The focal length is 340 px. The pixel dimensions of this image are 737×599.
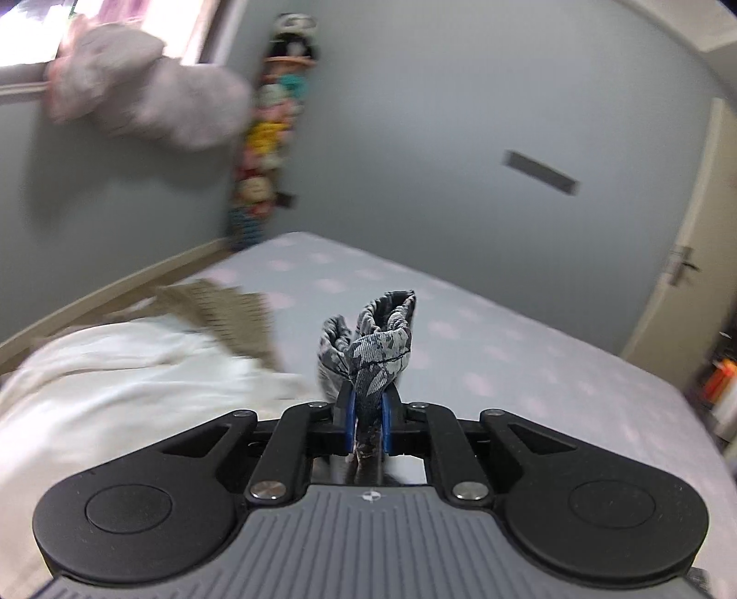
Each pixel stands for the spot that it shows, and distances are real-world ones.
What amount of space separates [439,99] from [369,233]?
873 millimetres

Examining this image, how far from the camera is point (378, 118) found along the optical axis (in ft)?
5.603

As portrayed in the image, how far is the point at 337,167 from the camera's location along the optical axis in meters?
1.867

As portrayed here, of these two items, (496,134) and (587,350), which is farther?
(496,134)

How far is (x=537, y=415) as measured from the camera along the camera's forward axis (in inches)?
25.67

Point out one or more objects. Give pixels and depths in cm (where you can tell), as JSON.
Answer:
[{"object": "white garment", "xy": [115, 382]}, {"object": "pink cushion", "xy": [137, 101], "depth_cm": 82.7}, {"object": "door", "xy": [681, 262]}, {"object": "floral jeans", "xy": [378, 346]}]

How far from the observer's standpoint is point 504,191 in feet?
5.536

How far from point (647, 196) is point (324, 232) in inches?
78.00

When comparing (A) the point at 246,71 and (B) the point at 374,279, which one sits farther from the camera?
(A) the point at 246,71

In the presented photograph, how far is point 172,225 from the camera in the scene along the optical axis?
60.69 inches

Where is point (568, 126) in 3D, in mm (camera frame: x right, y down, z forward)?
(1090, -954, 1458)

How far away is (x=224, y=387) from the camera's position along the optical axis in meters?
0.332

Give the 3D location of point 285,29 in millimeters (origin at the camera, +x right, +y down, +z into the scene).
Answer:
(-465, -1504, 1417)

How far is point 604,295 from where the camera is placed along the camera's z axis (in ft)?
5.493

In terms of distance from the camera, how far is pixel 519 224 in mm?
1722

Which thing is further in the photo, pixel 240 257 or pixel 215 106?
pixel 215 106

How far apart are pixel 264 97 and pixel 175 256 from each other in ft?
3.267

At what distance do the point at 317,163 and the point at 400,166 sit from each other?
1.595 ft
